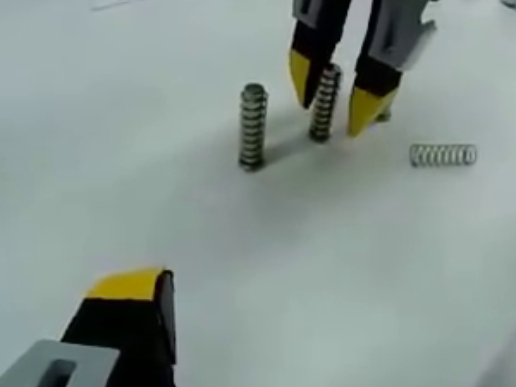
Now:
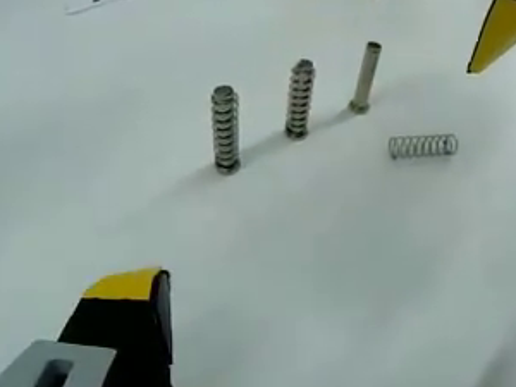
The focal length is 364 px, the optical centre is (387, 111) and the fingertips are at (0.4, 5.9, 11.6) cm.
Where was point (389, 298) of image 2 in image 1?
[404, 299]
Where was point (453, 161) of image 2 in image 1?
[471, 170]
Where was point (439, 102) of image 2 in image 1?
[461, 113]
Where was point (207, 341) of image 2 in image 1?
[213, 336]
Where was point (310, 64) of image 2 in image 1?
[337, 68]
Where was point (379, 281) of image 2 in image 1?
[395, 282]
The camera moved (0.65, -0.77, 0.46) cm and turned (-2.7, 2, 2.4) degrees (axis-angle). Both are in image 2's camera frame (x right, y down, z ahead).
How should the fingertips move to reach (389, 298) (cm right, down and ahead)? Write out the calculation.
Same point in image 1: (404, 299)
Lens distortion: significant, but it mostly cancels in the depth
With the camera's turn undone = (404, 299) rotated by (2.7, -2, -2.4) degrees = (398, 277)
Parallax in y = 277 − 298 = -21 px
Pixels from centre = 277 − 111 = 166 px
Depth = (focal length × move down − pixels from centre × move ahead) ÷ parallax = (364 × (-0.77) − 166 × 0.46) ÷ (-21) = (-280.28 − 76.36) ÷ (-21) = -356.64 ÷ (-21) = 17.0 cm
Right of the camera ≈ 0.1 cm
Down from the camera ≈ 9.6 cm
Offset = (right, down, depth) − fingertips = (0.1, 9.6, 17.0) − (0.4, 5.9, 11.6) = (-0.3, 3.7, 5.4) cm
Would closing now pinch that exact spot? no
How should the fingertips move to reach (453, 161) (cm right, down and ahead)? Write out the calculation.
Same point in image 1: (471, 170)
Lens distortion: too large to triangulate
Depth ≈ 27.4 cm
Right of the camera = (x − centre x) × depth ÷ focal length = (453 − 387) × 27.4 ÷ 364 = 5.0 cm
Down from the camera = (y − centre y) × depth ÷ focal length = (161 − 111) × 27.4 ÷ 364 = 3.8 cm
Offset = (right, down, depth) − fingertips = (5.0, 3.8, 27.4) − (0.4, 5.9, 11.6) = (4.6, -2.1, 15.8) cm
Would closing now pinch that exact spot? no
